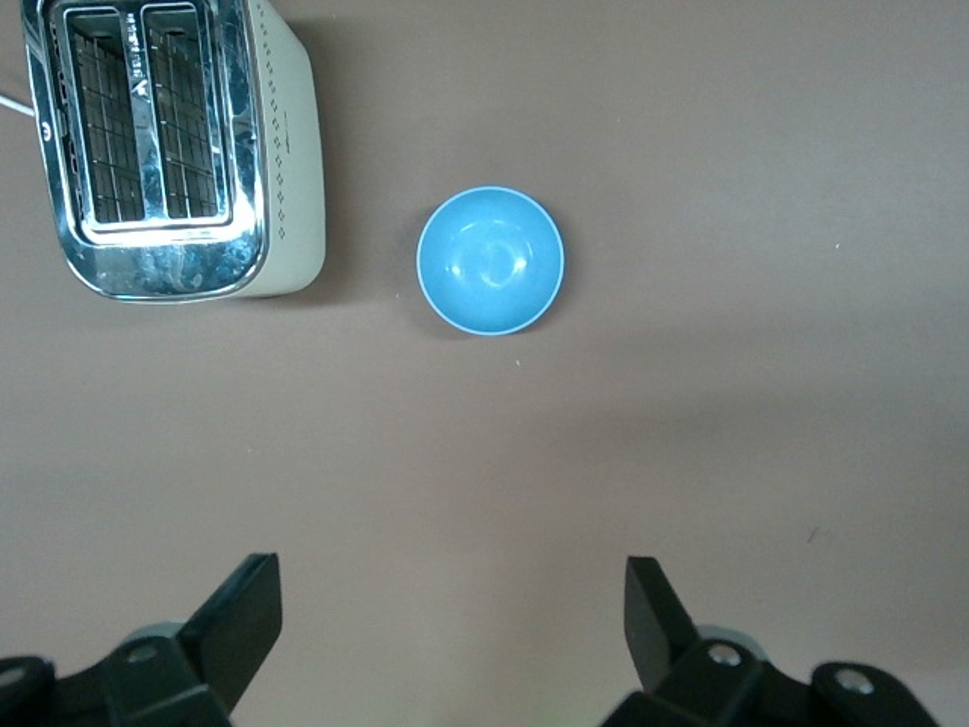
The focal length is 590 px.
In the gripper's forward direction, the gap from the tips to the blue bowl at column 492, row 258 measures 41.9 centimeters.
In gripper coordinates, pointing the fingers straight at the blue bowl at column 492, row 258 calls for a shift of 1.3 centimeters to the right and 13.4 centimeters up.
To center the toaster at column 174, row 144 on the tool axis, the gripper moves 21.9 centimeters to the left and 20.3 centimeters up.
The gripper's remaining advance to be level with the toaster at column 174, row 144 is 27.8 centimeters.
